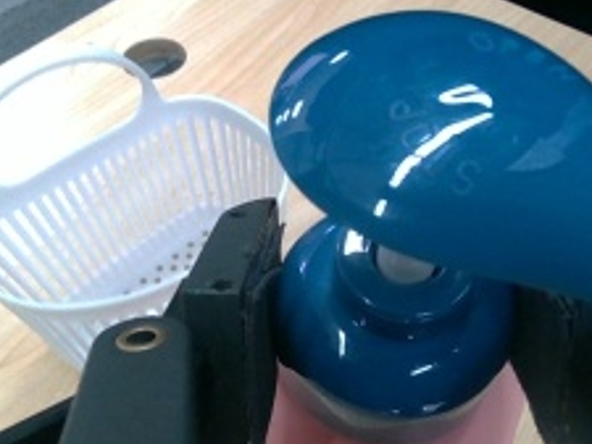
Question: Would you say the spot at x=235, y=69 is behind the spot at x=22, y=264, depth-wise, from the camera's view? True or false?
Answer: true

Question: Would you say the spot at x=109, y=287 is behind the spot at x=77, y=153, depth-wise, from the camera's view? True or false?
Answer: true

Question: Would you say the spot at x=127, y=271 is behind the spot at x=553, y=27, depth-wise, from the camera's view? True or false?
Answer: false

